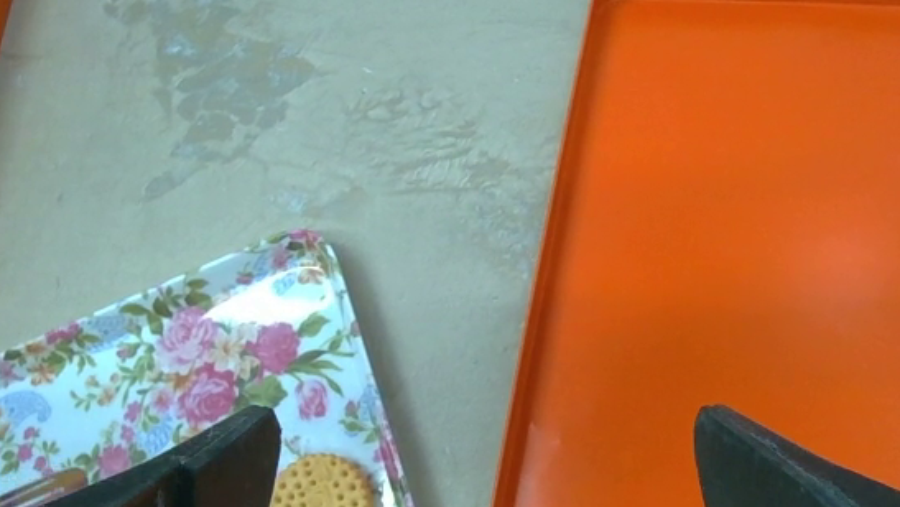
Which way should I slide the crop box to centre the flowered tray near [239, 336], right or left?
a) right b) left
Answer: b) left
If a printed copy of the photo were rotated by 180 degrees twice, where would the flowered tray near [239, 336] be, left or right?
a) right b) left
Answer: b) left
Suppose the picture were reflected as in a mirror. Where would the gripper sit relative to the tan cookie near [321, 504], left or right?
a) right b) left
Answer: b) left
